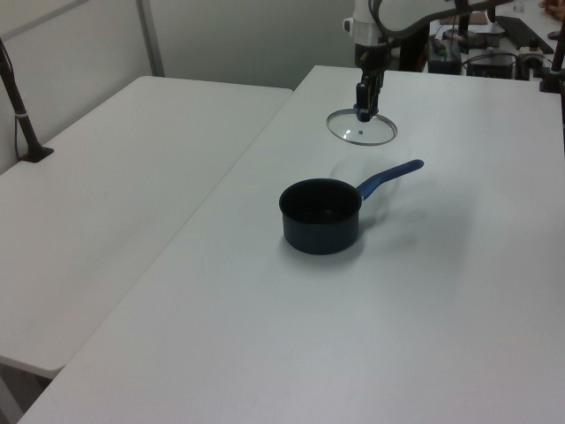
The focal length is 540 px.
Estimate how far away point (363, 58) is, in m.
1.143
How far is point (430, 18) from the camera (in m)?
0.951
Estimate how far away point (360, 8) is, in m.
1.083
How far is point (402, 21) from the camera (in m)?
0.963
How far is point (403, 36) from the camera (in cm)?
99.5
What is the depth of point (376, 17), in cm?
99.2
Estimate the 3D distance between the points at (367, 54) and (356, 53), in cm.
3.0
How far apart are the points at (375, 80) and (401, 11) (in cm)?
23.5
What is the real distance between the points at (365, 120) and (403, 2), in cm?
32.1
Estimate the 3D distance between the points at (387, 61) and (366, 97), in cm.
8.7
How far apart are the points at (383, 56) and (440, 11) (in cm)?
21.0
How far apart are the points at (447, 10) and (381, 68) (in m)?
0.235
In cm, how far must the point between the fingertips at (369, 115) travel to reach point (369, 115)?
4.0
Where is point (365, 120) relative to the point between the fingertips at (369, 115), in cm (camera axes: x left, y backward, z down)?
1.4, 3.4, 1.8
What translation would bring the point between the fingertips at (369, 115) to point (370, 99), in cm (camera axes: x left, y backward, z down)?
0.8, 6.4, -2.4
